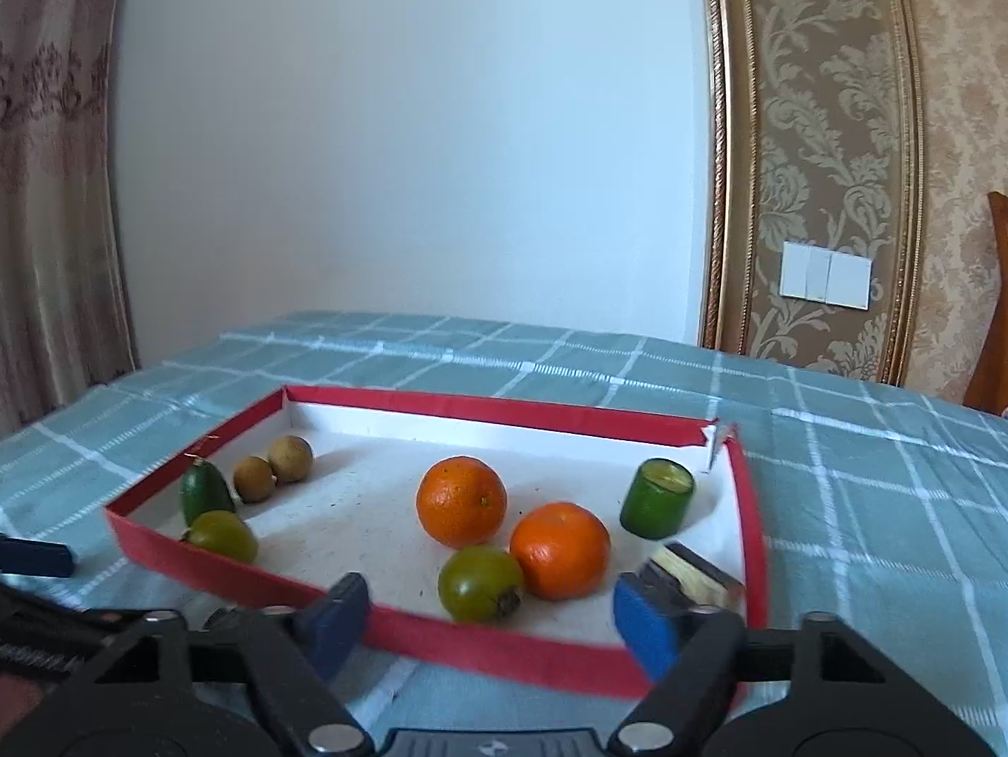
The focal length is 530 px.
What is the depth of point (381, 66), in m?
0.733
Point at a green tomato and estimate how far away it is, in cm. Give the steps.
Location: (479, 580)
Edges: (437, 587), (523, 579)
Apparent size = sqrt((523 - 437)**2 + (587 - 579)**2) = 86 px
Actual size ~ 3.4 cm
Depth = focal length * actual size / apparent size = 530 * 3.4 / 86 = 21.0 cm
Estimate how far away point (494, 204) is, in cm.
82.3
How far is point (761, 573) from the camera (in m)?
0.186
